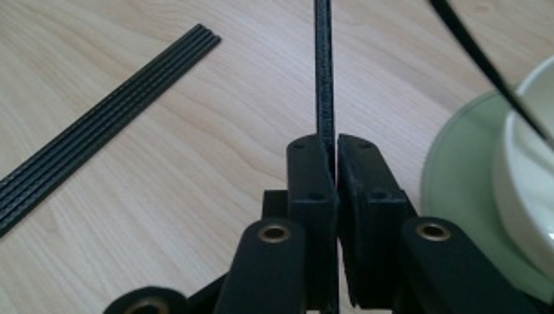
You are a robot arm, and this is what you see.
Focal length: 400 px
What's the as-the-crow-flies distance from the pale green saucer at pixel 460,167 to point 192,136?
(A) 0.16 metres
(B) 0.09 metres
(C) 0.05 metres
(D) 0.30 metres
=> (A) 0.16 metres
Distance of the metal spoon at pixel 507,94 relative to point 124,172?
(A) 0.21 metres
(B) 0.10 metres
=> (A) 0.21 metres
Is the pale green saucer at pixel 460,167 nearer than 0.29 metres to the camera or not?
(A) Yes
(B) No
=> (A) Yes
Measure point 99,6 to point 33,219, straight line.
(A) 0.17 metres
(B) 0.31 metres
(C) 0.09 metres
=> (A) 0.17 metres
Compare the metal spoon at pixel 507,94 with point 489,161: which one is closer to the camera?
(A) point 489,161
(B) the metal spoon at pixel 507,94
=> (B) the metal spoon at pixel 507,94
Depth-wise, which is further back, point 33,219 or point 451,251?
(A) point 451,251
(B) point 33,219
=> (B) point 33,219
How far is point 192,136 from me, looking through this camera?
(A) 0.12 metres
(B) 0.17 metres
(C) 0.08 metres
(D) 0.25 metres
=> (D) 0.25 metres
